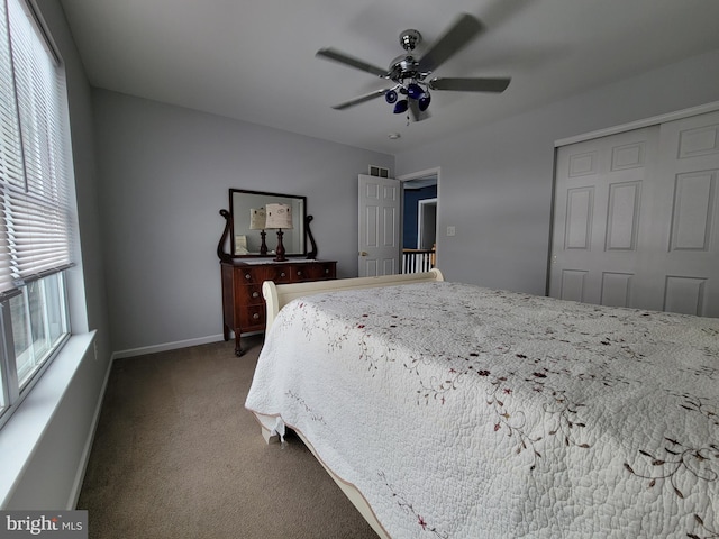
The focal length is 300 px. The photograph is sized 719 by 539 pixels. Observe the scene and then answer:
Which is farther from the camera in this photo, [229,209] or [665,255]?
[229,209]

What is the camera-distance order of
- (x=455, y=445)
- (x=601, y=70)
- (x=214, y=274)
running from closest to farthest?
(x=455, y=445)
(x=601, y=70)
(x=214, y=274)

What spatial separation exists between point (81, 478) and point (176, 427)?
0.46 m

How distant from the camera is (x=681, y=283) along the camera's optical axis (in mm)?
2303

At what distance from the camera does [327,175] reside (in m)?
3.87

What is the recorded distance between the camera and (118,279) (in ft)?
8.96

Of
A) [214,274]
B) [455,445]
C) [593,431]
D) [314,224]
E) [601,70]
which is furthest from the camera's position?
[314,224]

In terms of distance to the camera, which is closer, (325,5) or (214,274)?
(325,5)

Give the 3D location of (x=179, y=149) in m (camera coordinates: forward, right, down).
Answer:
(2.92, -1.78, -1.18)

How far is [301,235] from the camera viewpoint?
3.71 m

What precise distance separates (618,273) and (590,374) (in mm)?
2531

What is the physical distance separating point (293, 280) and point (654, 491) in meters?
2.98

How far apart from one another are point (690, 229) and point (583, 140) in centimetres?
111

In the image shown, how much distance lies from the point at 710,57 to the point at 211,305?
4.60 meters

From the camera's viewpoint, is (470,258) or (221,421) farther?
(470,258)

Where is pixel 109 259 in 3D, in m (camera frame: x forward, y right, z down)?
(2.68, -2.26, -0.09)

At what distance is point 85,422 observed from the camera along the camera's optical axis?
60.1 inches

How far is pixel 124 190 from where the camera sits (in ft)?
8.88

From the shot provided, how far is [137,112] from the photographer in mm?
2725

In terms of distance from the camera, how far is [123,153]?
2686 mm

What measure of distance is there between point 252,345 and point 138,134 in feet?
7.48

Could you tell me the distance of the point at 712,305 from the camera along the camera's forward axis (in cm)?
218

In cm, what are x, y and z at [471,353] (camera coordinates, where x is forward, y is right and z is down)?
(90, 34, 25)
